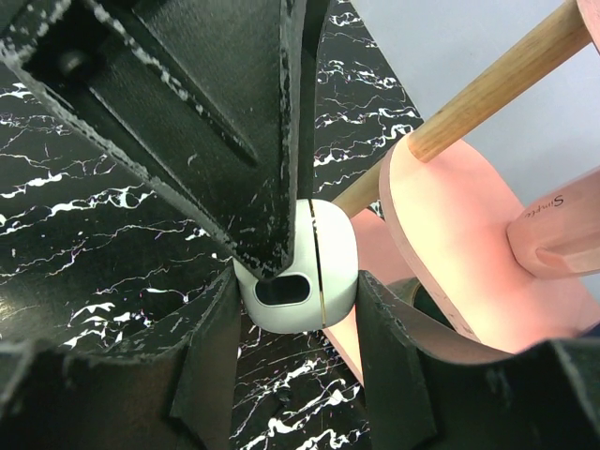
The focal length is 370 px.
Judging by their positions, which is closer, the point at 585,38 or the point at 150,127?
the point at 150,127

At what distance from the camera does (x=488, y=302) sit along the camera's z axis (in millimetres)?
300

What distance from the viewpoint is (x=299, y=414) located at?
1.270ft

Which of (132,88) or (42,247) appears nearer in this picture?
(132,88)

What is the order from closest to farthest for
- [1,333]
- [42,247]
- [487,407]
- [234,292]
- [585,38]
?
1. [487,407]
2. [234,292]
3. [585,38]
4. [1,333]
5. [42,247]

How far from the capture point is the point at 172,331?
0.09m

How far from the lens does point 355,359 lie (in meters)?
0.41

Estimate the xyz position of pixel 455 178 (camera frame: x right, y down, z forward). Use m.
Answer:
(0.143, -0.048, 0.346)

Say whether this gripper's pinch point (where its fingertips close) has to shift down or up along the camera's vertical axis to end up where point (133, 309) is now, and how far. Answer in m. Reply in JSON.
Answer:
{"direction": "down", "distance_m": 0.059}

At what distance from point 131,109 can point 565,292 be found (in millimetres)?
416

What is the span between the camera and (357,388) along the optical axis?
0.43 m

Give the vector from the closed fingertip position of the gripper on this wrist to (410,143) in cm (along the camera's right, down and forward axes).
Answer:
(9.7, -9.6, 18.0)

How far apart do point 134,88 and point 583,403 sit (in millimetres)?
98

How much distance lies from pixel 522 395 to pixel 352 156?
564 mm

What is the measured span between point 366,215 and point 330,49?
13.91 inches

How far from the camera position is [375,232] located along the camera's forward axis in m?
0.50

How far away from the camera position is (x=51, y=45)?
0.247ft

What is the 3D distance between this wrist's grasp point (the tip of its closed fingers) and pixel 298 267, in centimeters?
2.5

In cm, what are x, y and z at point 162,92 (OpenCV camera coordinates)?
(-3.3, -3.2, 8.7)

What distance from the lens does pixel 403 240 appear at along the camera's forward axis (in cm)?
28.6

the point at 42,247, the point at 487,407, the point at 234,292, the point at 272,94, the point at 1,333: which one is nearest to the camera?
the point at 487,407

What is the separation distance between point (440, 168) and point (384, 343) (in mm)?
287

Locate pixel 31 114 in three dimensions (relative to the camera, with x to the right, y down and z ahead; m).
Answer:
(-0.283, -0.119, 0.378)

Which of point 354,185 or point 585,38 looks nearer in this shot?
point 585,38

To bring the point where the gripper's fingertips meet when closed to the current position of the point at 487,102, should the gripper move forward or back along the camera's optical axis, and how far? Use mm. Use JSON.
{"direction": "forward", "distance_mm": 123}

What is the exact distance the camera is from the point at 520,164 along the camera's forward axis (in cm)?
60.8

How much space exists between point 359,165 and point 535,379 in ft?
1.84
